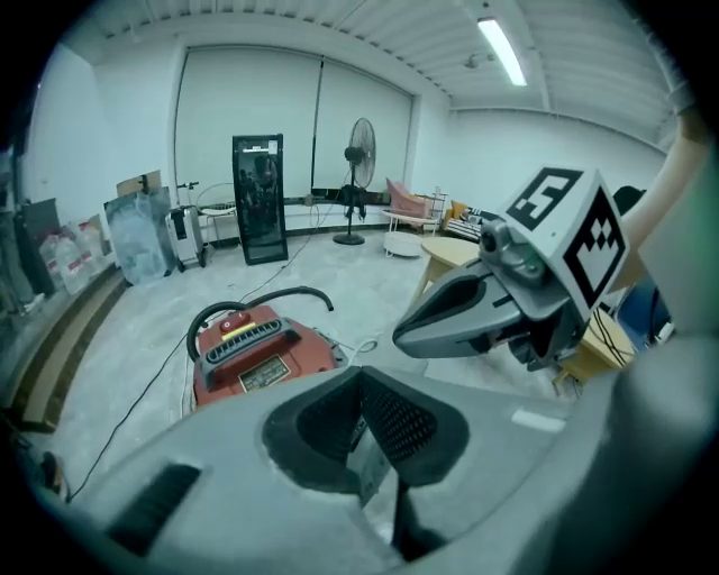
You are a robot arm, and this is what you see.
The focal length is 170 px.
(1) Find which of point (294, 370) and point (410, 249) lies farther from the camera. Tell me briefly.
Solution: Depth comparison of point (294, 370) and point (410, 249): the farther is point (410, 249).
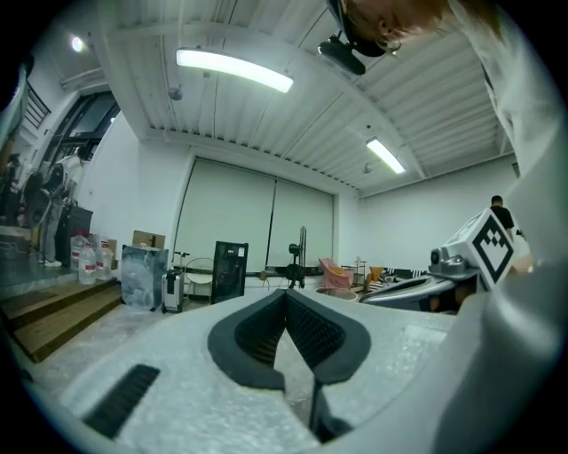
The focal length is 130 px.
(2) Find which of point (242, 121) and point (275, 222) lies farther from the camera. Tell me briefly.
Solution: Depth comparison of point (242, 121) and point (275, 222): the farther is point (275, 222).
